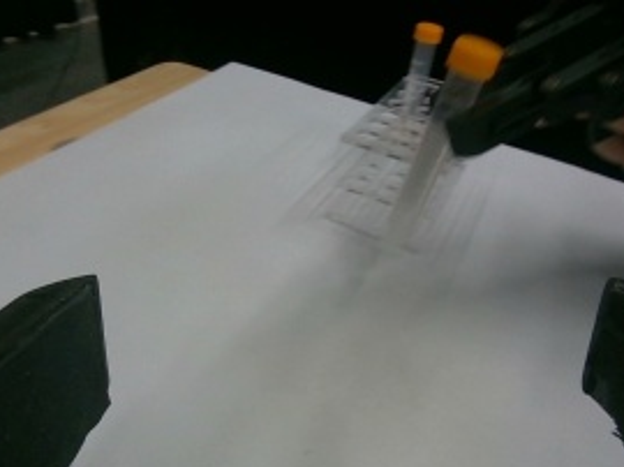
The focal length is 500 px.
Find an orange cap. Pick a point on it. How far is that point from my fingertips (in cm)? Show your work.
Where the fingertips would meet: at (343, 307), depth ≈ 11.2 cm
Orange cap: at (477, 52), depth ≈ 21.2 cm
Forward = object depth - fingertip depth = 21.2 - 11.2 = 10.0 cm
Right of the fingertips ≈ 6.7 cm
Down from the fingertips ≈ -10.3 cm
Total distance = √(forward² + right² + down²) = √(10.0² + 6.7² + (-10.3)²) = 15.8 cm
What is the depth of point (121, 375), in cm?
27.3
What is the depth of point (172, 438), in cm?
24.9
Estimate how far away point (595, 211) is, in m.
0.46
